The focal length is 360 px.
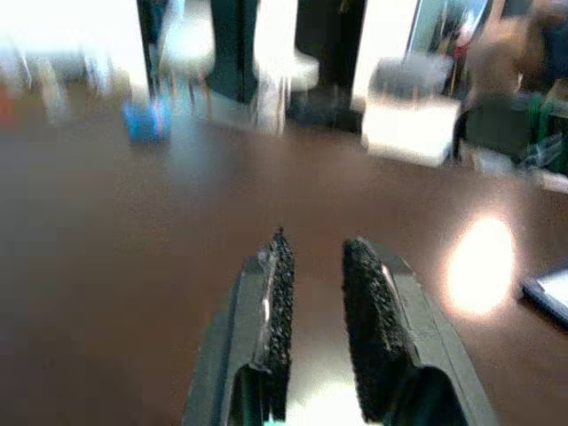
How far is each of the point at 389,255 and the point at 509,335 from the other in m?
0.233

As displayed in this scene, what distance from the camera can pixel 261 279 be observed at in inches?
3.31

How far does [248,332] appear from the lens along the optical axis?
2.82 inches

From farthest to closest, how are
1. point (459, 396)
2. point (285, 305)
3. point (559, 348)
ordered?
point (559, 348) → point (285, 305) → point (459, 396)

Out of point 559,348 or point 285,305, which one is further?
point 559,348

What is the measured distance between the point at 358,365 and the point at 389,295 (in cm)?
2.2

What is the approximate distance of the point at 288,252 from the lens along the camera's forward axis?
0.102 m

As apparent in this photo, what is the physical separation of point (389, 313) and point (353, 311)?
0.071ft

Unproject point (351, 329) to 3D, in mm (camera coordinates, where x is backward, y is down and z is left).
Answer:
(-96, 32, -18)

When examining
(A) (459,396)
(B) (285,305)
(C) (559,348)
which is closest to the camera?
(A) (459,396)

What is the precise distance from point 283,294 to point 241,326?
0.017 meters

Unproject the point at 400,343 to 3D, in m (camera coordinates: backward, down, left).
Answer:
(-0.069, 0.026, -0.023)

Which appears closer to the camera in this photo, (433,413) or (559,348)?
(433,413)

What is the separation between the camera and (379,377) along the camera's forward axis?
0.073m

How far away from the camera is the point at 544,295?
0.297 meters

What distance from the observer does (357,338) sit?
0.297 ft

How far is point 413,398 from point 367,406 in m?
0.013

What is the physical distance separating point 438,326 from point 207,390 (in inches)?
1.85

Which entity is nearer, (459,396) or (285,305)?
(459,396)

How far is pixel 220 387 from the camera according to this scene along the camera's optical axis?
0.210 ft

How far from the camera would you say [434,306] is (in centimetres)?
7.7

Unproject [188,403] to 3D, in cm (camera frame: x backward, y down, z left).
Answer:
(-6.4, 3.5, 1.7)

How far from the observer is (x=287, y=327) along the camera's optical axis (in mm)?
82
